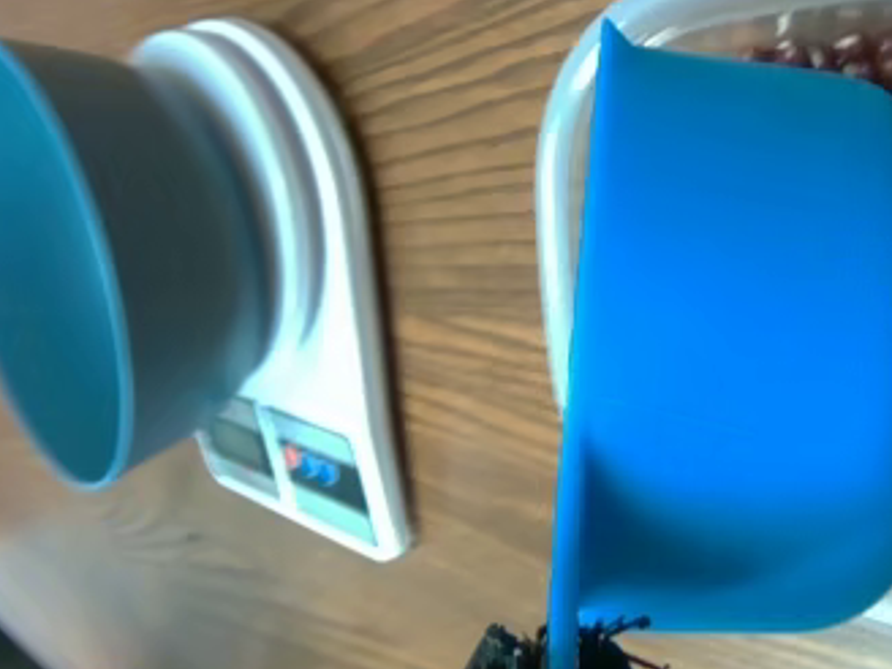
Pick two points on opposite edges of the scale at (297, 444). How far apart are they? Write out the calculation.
Real size ~ 21.8 cm
Opposite edges: (230, 21), (318, 530)
Apparent size = sqrt((318 - 230)**2 + (530 - 21)**2) = 517 px
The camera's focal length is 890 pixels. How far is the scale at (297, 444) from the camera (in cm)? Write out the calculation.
Distance from the camera = focal length * real size / apparent size = 890 * 21.8 / 517 = 37.5 cm
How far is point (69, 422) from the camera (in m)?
0.371
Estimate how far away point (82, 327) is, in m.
0.394
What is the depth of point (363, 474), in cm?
35.8
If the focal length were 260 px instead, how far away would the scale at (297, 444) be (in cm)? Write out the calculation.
Distance from the camera = focal length * real size / apparent size = 260 * 21.8 / 517 = 11.0 cm
